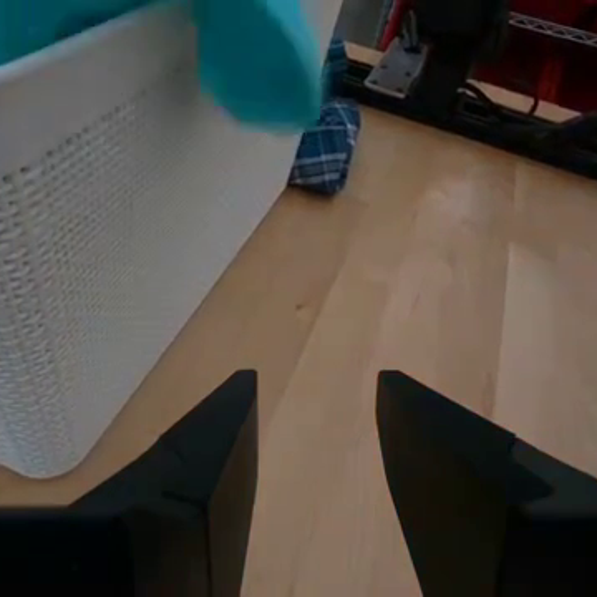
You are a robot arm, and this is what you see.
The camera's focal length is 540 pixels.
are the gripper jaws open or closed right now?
open
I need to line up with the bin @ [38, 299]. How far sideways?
left 8.9cm
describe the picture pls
A wrist-camera view of black gripper jaws over a light wooden surface, with a white basket on the left, something teal hanging over its edge and a blue plaid cloth behind it.
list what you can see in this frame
A white woven-texture basket, teal fabric-like material, a blue plaid cloth, a wooden surface, black gripper jaws and some dark equipment at the back.
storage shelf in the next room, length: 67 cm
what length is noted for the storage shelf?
67 cm
